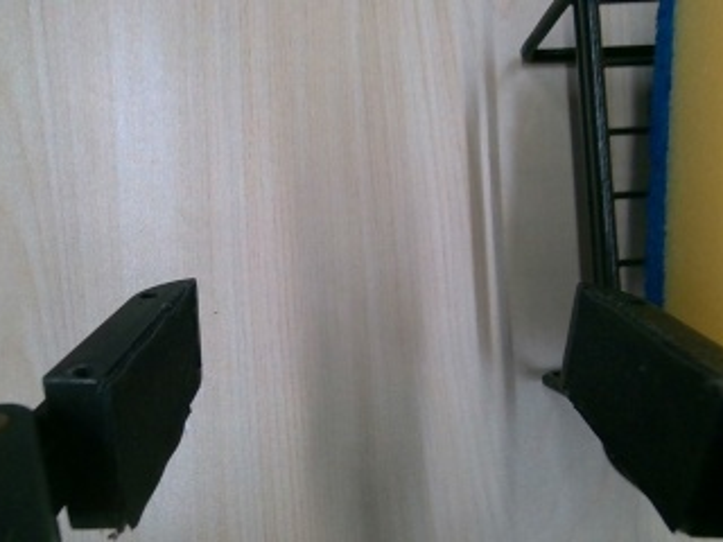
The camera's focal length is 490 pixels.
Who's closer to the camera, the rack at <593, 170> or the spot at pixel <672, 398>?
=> That would be the spot at pixel <672, 398>.
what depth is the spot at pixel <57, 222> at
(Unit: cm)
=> Depth: 15.2 centimetres.
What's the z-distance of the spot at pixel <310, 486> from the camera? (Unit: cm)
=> It's about 15.8 centimetres away.
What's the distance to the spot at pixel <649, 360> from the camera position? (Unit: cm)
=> Roughly 7.2 centimetres from the viewpoint.
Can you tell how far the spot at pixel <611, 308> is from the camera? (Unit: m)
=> The spot at pixel <611, 308> sits about 0.080 metres away.
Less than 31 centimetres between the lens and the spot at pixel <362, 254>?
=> yes
